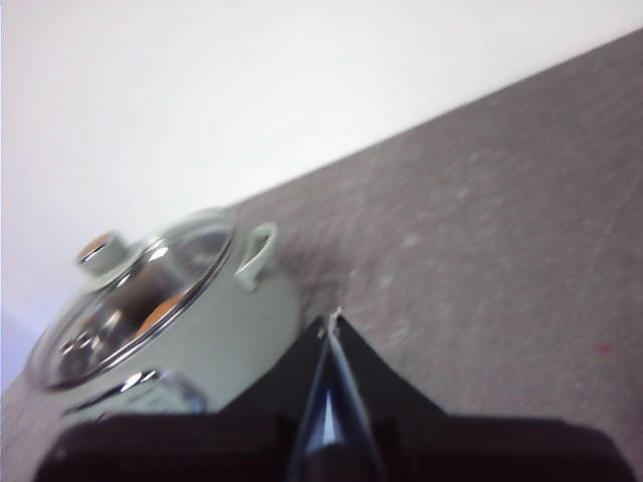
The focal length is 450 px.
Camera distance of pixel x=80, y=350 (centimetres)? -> 46.7 centimeters
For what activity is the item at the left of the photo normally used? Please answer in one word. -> Cooking
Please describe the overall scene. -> A pale pot with a transparent lid stands on a dark, speckled surface at the left of the view. The dark gripper is visible at the bottom, and the background is plain white. The image is tilted and somewhat blurry.
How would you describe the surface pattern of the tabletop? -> Dark and finely speckled
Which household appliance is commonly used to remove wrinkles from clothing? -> A clothes iron
